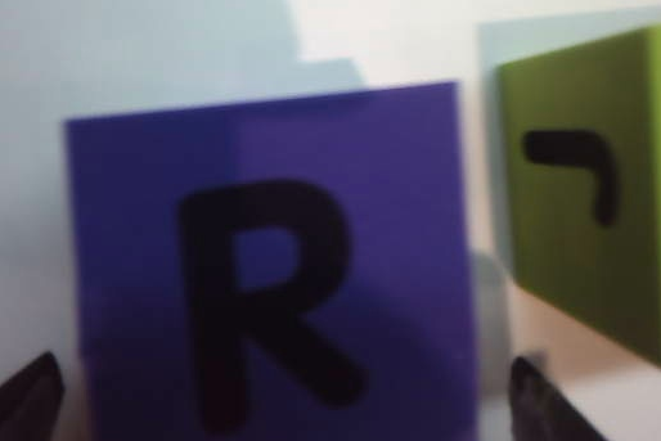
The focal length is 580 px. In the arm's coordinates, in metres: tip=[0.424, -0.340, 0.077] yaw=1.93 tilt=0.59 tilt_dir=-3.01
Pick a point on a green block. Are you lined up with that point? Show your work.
Green block: at (624, 122)
Where the gripper would land: (281, 378)
Gap right in the picture ≈ 0.050 m
Gap up in the picture ≈ 0.042 m
Picture right, in the arm's axes = (cos(yaw), sin(yaw)) = (cos(1.93), sin(1.93)) = (-0.352, 0.936)
Picture up, in the arm's axes = (-sin(yaw), cos(yaw)) = (-0.936, -0.352)
Move = gap right · picture right + gap up · picture up = 0.050 · (-0.352, 0.936) + 0.042 · (-0.936, -0.352) = (-0.057, 0.032) m
Target = tip + move = (0.424, -0.340) + (-0.057, 0.032) = (0.367, -0.308) m
Length of the move = √((-0.057)² + 0.032²) = 0.065 m
Lined up (within 0.02 m)? 0.065 ≥ 0.02, so no
